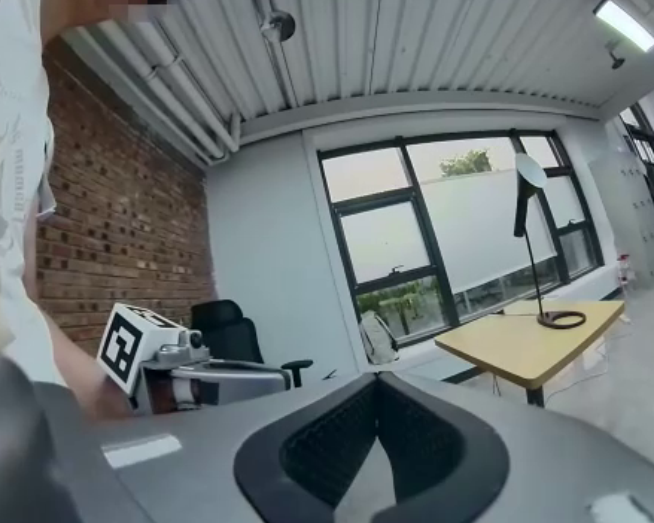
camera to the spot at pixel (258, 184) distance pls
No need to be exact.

about 7 ft

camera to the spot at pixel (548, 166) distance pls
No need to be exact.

about 7 ft

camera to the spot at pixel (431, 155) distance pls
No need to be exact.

about 7 ft

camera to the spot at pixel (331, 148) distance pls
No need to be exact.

about 8 ft

